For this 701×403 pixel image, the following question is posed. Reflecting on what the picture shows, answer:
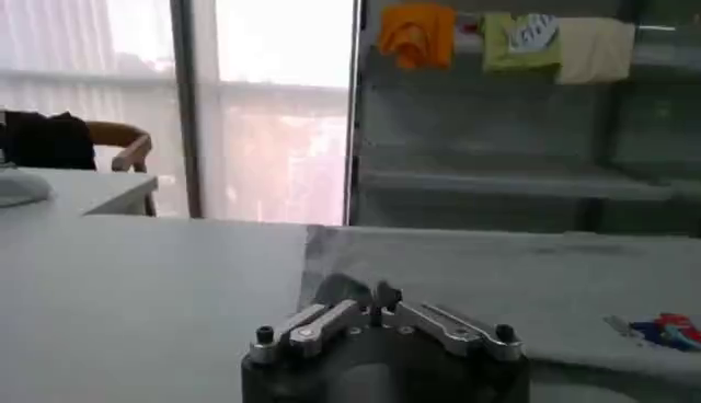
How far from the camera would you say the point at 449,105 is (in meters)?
1.323

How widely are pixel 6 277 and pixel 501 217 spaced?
4.646ft

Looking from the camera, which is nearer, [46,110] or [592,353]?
[592,353]

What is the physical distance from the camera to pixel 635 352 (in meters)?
0.264

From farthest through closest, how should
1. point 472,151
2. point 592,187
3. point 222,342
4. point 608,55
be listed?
point 472,151 → point 592,187 → point 608,55 → point 222,342

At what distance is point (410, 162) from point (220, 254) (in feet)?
2.800

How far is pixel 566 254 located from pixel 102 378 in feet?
1.487

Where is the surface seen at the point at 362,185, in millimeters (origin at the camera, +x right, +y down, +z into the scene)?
(29, -57, 1007)

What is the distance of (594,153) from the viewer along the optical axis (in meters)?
1.358

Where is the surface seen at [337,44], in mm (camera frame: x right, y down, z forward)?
(-55, -649, 1447)

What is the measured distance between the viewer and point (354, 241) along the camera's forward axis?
1.388ft

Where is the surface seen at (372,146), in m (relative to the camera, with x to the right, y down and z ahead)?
(0.080, -0.223, 1.350)

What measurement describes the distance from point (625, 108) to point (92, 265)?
1575mm

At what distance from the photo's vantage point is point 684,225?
3.350 feet

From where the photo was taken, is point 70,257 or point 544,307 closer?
point 544,307

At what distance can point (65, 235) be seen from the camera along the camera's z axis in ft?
1.296

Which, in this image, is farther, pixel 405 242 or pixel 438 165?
pixel 438 165

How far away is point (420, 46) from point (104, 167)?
148.2 cm

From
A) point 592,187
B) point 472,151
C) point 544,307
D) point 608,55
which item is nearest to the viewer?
point 544,307

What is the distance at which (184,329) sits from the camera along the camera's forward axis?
26.0 cm

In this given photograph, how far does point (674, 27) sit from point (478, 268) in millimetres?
1255

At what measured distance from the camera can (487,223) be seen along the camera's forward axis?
1.431 m

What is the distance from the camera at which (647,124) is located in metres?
1.270
